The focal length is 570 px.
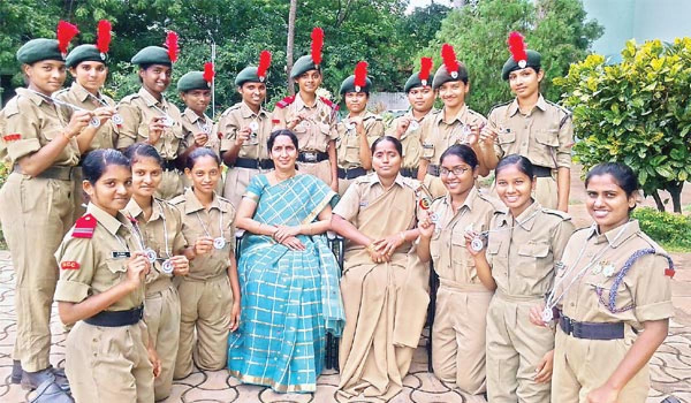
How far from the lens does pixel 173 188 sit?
162 inches

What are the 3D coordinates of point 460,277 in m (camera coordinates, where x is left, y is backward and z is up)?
(-0.69, -3.48, -0.46)

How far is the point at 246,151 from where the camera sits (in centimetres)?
458

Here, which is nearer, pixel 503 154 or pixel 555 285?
pixel 555 285

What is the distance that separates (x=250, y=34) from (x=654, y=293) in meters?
15.2

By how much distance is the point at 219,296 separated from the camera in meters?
3.56

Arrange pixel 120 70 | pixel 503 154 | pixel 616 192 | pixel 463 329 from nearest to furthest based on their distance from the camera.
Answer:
pixel 616 192 → pixel 463 329 → pixel 503 154 → pixel 120 70

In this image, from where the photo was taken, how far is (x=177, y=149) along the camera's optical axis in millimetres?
4109

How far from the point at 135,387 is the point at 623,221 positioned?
7.78ft

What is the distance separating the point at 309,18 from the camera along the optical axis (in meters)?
18.0

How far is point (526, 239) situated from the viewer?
122 inches

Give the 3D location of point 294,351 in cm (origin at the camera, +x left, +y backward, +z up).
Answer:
(31, -344, -90)

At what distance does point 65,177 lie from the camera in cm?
323

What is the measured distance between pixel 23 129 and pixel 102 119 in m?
0.40

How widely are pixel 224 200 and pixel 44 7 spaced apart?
47.4 ft

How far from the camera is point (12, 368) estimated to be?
339 centimetres

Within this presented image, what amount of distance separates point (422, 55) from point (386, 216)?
24.9 feet

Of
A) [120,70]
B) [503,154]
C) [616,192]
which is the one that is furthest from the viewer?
[120,70]

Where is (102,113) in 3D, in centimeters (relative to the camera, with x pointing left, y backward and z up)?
(130, -309, 47)

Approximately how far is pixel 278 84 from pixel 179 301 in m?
13.5

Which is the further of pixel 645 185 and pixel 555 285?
pixel 645 185

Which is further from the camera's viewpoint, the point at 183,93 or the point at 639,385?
the point at 183,93

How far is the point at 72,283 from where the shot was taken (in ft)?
8.21
